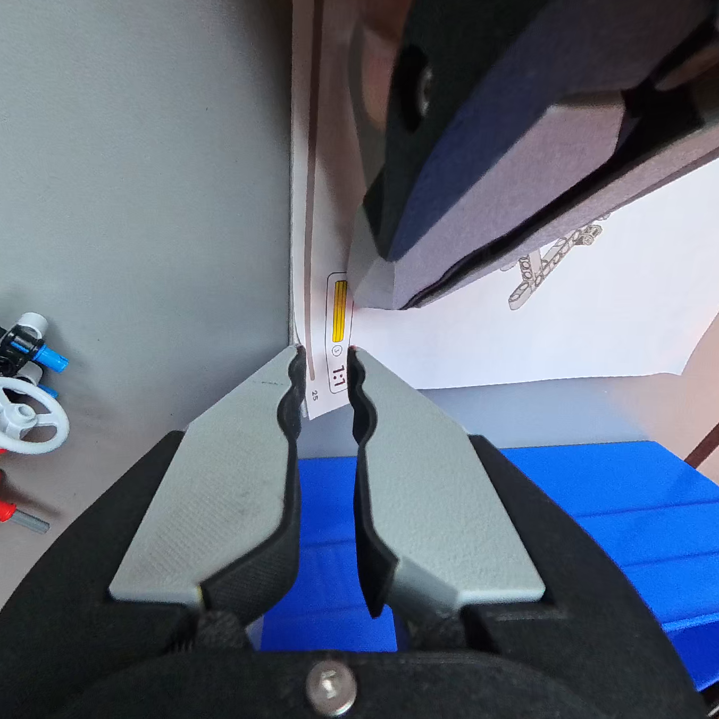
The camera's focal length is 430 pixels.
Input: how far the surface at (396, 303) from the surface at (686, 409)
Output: The distance separating the surface at (396, 303) and the surface at (686, 409) is roughly 23.3 centimetres.
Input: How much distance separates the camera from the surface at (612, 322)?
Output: The depth of the surface at (612, 322) is 20.1 centimetres.
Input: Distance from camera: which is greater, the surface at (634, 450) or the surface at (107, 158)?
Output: Comparing the surface at (634, 450) with the surface at (107, 158), the object at greater depth is the surface at (634, 450).
